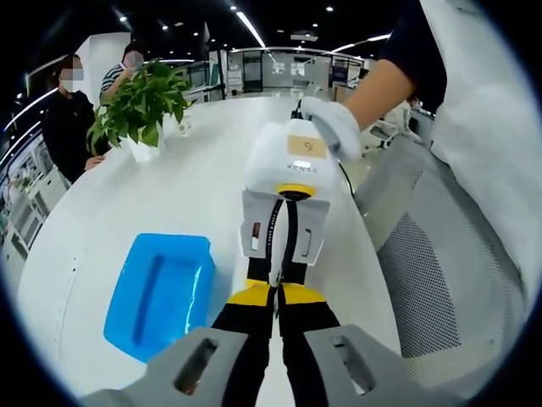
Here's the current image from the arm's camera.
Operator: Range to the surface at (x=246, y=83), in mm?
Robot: 4810 millimetres
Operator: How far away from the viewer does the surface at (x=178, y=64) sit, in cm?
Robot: 358.9 centimetres
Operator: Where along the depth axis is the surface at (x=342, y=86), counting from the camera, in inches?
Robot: 166.4 inches
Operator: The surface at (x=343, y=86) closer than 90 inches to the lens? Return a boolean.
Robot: false
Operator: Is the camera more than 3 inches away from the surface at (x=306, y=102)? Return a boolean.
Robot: true
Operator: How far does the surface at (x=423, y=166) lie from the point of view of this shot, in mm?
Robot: 212 millimetres
